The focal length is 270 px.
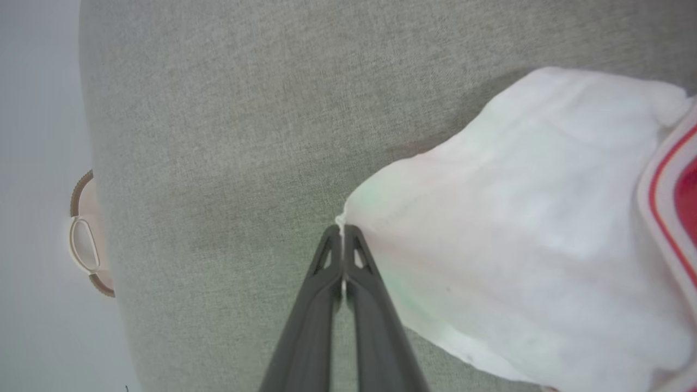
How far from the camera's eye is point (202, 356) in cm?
18.6

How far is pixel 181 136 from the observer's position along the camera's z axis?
0.190 m

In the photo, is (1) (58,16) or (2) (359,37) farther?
(1) (58,16)

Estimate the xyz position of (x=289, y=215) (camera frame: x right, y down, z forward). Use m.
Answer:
(-0.034, 0.017, 0.159)

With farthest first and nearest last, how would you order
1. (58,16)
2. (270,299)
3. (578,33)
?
(58,16), (270,299), (578,33)

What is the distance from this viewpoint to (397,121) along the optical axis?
0.139 metres

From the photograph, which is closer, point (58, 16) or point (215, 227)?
point (215, 227)

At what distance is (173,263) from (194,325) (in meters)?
0.047

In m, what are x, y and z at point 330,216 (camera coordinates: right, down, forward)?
(-0.010, 0.016, 0.150)

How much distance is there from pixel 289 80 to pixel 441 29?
8.9 centimetres

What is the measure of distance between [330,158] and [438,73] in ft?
0.233

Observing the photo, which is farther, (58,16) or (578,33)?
(58,16)

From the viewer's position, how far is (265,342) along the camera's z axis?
0.550ft

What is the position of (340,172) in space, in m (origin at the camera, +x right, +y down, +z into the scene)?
(-0.004, -0.008, 0.149)

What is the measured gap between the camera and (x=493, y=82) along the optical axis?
0.126m

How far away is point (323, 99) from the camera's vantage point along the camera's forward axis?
0.503 feet

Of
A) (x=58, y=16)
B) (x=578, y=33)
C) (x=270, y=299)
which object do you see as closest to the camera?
(x=578, y=33)

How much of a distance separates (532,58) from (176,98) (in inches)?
8.75

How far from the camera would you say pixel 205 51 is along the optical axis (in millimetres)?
184

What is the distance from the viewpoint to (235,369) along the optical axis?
17.7cm

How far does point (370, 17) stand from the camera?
0.147 metres

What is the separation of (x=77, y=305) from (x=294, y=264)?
518 millimetres

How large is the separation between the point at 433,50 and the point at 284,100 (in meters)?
0.088
